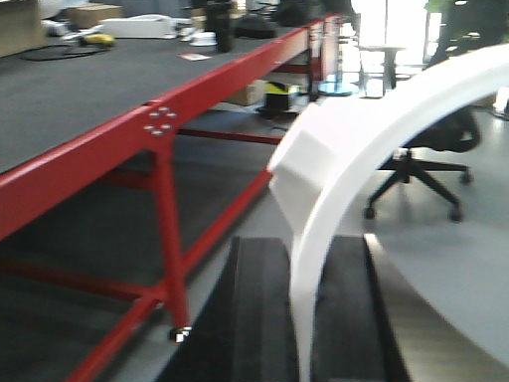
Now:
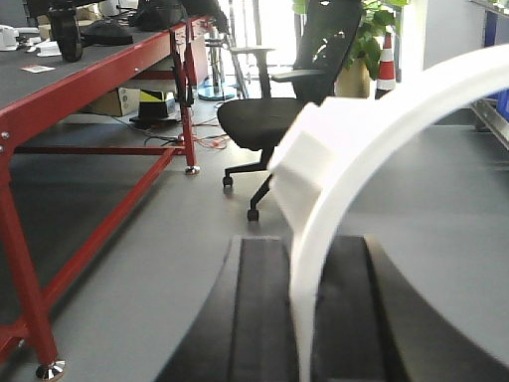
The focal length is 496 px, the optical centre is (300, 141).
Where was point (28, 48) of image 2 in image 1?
[182, 37]
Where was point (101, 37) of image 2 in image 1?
[247, 30]
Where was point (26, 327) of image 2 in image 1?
[165, 291]
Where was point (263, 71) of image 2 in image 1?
[390, 70]
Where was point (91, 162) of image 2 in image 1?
[223, 145]
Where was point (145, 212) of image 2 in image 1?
[269, 197]
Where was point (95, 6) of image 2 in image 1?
[243, 0]
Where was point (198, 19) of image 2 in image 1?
[333, 16]
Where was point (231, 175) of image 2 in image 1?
hidden
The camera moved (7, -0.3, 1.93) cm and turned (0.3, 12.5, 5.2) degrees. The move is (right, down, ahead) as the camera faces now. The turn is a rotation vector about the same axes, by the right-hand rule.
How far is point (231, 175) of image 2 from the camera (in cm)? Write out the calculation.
Match in image 1: hidden, so can't triangulate
Depth by eye ≈ 258.2 cm
